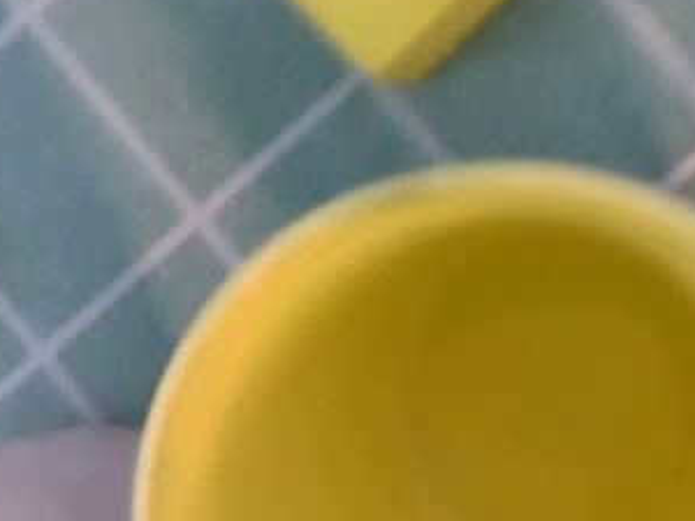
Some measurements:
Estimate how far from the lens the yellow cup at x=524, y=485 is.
about 23.1cm
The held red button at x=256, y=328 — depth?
not found
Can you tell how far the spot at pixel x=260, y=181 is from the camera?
about 24.5cm
